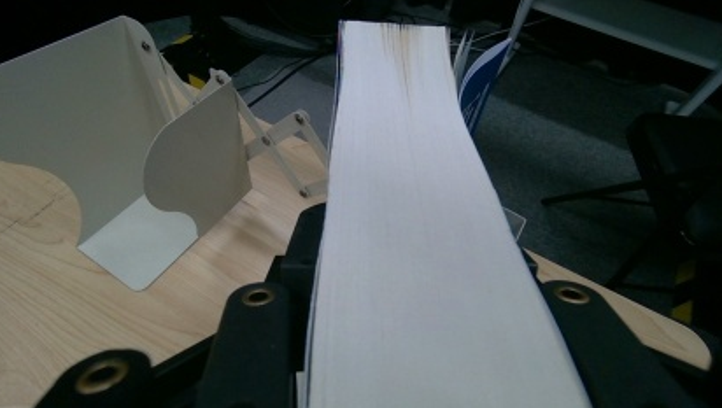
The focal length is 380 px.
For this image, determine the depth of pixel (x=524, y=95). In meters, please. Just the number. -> 1.671
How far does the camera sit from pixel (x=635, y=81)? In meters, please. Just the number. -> 1.825
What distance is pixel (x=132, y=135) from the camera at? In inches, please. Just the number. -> 14.1
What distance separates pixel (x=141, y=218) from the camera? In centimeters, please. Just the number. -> 38.6
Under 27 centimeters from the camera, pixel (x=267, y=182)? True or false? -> False.
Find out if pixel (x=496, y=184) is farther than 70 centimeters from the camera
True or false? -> True.
